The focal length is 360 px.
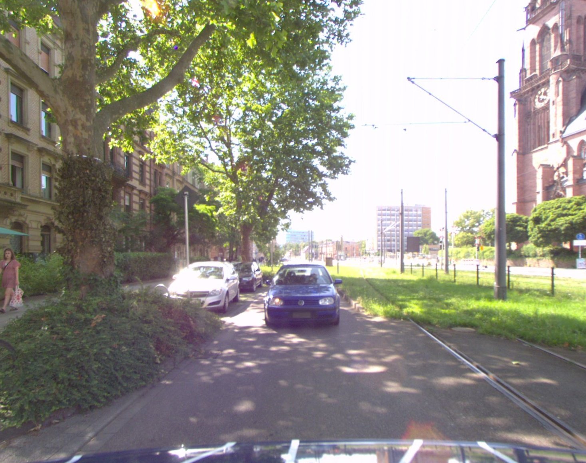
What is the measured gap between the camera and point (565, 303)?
1122 cm

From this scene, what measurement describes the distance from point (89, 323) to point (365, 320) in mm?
6351

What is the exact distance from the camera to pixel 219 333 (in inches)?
311

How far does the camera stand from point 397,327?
835 centimetres

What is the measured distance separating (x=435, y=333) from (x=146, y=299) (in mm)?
5999

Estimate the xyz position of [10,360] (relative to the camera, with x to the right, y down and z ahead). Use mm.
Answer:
(-3254, 1489, 4103)

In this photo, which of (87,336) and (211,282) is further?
(211,282)

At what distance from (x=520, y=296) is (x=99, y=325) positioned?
14.7m

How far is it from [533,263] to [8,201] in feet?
174

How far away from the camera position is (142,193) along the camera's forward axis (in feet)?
118

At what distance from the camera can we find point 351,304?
11.7 meters

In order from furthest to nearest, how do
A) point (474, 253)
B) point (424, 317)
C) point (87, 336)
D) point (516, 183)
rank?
point (516, 183), point (474, 253), point (424, 317), point (87, 336)

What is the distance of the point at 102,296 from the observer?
19.7ft

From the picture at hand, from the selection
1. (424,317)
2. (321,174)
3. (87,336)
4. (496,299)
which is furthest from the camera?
(321,174)

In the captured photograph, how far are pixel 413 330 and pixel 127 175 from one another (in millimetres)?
32182

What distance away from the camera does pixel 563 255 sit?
40968 mm

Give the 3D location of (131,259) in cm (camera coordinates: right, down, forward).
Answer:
(-892, 158, 1997)

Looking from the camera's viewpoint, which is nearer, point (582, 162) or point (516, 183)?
point (582, 162)

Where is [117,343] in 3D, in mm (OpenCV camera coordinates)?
(-2352, 1505, 4759)

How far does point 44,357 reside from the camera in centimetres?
408

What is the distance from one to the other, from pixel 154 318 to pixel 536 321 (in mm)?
7728

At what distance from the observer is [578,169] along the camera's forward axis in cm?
5239

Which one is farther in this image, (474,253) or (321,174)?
(474,253)
